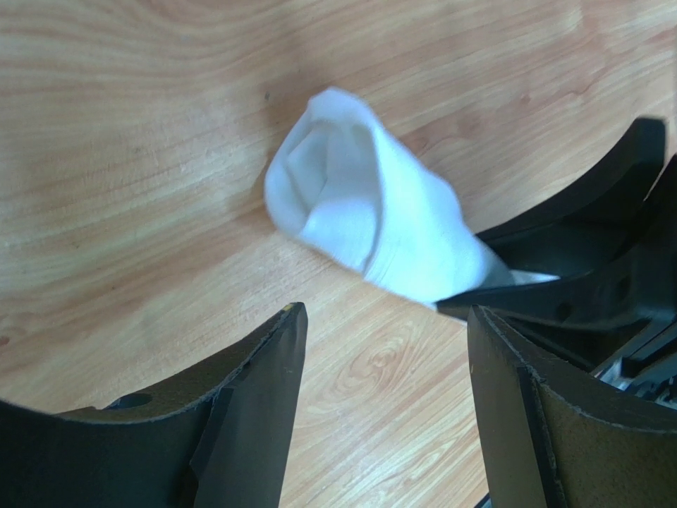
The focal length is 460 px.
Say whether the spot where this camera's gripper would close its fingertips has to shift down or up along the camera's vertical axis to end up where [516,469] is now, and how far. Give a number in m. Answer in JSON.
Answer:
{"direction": "down", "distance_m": 0.023}

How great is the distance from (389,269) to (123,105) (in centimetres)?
11.2

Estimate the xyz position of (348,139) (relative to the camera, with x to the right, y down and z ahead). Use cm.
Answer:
(0.4, -4.2, 17.1)

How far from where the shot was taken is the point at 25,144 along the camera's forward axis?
15.5 cm

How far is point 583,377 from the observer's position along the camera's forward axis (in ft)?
0.279

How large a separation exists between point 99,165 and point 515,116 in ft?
0.718

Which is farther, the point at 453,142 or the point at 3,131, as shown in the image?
the point at 453,142

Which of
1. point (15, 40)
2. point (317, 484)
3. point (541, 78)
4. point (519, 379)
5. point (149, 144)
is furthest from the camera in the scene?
point (541, 78)

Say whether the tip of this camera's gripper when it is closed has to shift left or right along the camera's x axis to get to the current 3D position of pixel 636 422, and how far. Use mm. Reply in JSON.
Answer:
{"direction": "right", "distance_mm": 23}

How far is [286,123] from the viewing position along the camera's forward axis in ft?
0.644

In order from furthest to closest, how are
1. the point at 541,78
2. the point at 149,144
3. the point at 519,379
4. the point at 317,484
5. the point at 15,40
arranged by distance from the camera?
the point at 541,78, the point at 317,484, the point at 149,144, the point at 15,40, the point at 519,379

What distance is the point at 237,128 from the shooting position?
0.187 m

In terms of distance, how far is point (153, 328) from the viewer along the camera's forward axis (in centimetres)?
18.6

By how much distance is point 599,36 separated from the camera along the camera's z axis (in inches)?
11.51

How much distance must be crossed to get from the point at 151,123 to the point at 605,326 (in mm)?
174

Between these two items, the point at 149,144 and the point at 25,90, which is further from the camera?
the point at 149,144

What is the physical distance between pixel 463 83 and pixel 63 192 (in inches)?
7.49

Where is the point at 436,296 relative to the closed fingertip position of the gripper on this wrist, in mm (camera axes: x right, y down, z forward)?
(30, -1, 60)

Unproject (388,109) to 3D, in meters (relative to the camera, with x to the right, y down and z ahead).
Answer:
(0.024, -0.070, 0.220)

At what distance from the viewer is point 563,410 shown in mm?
66

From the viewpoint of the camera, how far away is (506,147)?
0.877 feet

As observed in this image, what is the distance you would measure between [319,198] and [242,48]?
6.6 cm

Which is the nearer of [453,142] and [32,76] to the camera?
[32,76]

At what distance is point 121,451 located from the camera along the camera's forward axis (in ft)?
0.167

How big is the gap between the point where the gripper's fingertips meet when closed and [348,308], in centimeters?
8.4

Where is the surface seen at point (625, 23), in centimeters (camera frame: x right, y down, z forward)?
(20.5, -16.5, 30.5)

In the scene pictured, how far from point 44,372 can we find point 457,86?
0.728 feet
